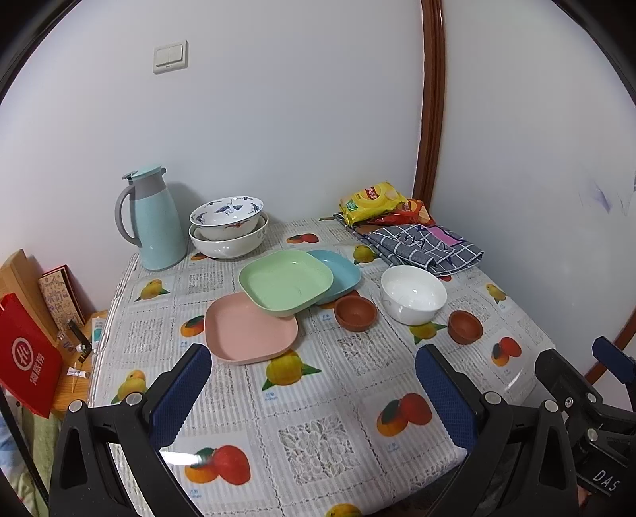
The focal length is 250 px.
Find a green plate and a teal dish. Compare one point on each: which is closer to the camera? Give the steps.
Green plate: pixel (283, 282), depth ~ 42.8 cm
Teal dish: pixel (348, 275), depth ~ 48.6 cm
Depths: 42.8 < 48.6
Closer to the camera: green plate
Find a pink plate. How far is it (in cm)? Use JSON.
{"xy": [241, 334], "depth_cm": 37.0}
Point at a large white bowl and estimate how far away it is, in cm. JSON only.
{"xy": [230, 214], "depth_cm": 61.0}
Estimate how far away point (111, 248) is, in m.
0.54
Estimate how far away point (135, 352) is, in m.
0.32
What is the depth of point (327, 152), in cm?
64.8
